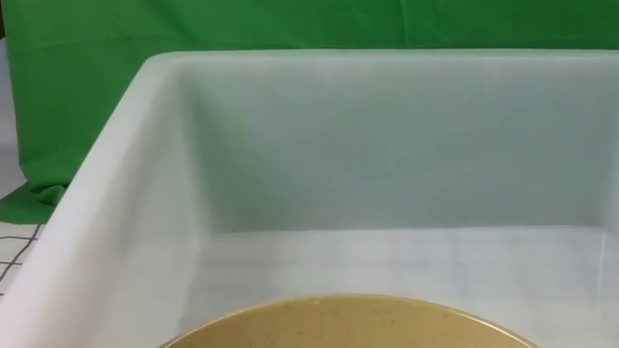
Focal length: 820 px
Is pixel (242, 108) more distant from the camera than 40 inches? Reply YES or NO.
NO.
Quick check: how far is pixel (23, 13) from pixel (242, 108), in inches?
7.8 inches.
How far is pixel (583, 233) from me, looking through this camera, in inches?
26.3 inches.
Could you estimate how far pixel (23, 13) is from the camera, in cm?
68.9 centimeters.
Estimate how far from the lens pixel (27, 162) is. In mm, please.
748 millimeters.
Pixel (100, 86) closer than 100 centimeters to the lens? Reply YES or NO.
YES.
